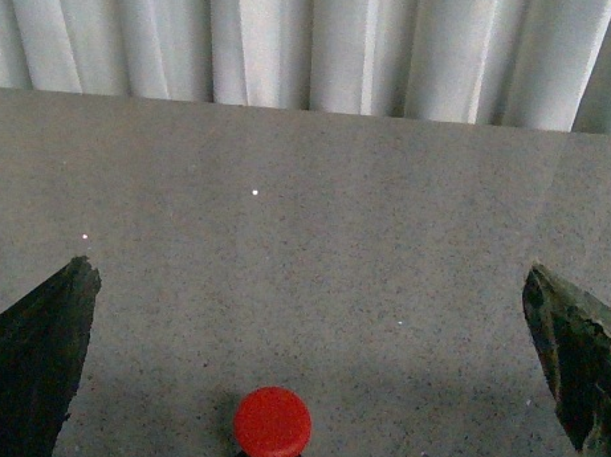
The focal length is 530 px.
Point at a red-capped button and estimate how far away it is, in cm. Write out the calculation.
Position in the image: (273, 424)
Edges: (233, 431), (310, 431)
Span in the image = 310 - 233 = 77 px
Actual span ≈ 3.7 cm
Distance from the camera = focal length * actual span / span in the image = 530 * 3.7 / 77 = 25.5 cm
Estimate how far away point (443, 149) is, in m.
0.640
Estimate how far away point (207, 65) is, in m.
0.705
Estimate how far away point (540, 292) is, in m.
0.094
